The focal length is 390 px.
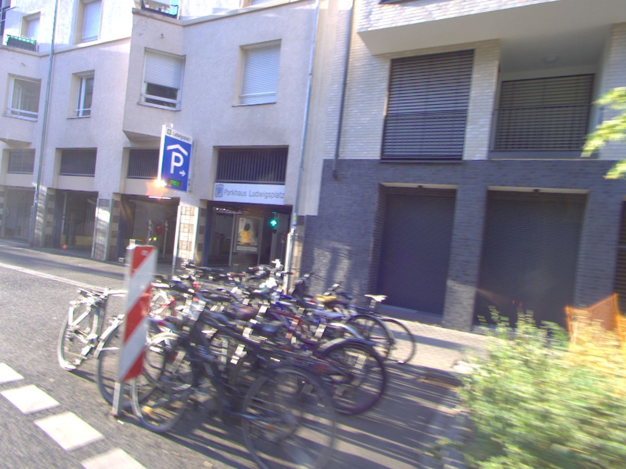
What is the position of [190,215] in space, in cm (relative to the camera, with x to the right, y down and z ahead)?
(-361, -55, 1144)

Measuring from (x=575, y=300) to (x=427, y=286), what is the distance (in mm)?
2820

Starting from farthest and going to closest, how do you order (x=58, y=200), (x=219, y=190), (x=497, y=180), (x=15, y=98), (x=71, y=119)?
1. (x=15, y=98)
2. (x=58, y=200)
3. (x=71, y=119)
4. (x=219, y=190)
5. (x=497, y=180)

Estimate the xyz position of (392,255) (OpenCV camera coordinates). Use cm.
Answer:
(190, 48, 918)

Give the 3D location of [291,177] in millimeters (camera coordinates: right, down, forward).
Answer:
(-551, -1400, 9910)

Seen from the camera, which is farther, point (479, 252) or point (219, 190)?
point (219, 190)

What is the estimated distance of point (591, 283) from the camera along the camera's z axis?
6.84 metres

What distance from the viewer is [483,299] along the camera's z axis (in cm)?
821

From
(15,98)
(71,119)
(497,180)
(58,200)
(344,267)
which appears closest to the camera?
(497,180)

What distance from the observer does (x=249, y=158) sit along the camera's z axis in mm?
12320

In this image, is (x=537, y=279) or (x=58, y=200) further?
(x=58, y=200)

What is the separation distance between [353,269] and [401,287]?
1.21 metres

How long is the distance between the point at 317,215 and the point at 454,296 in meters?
3.65

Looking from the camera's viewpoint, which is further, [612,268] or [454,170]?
[454,170]

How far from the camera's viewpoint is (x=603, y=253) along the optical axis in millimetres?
6790

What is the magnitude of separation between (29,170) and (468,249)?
57.0 ft

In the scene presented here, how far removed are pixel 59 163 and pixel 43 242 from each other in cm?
303

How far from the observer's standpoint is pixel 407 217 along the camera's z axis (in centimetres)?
907

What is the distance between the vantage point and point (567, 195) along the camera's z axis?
299 inches

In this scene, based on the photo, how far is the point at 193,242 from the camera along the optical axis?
37.1ft

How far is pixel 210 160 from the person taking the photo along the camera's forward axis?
11283mm

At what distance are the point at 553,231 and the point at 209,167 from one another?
876 cm

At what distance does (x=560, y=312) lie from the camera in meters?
7.56
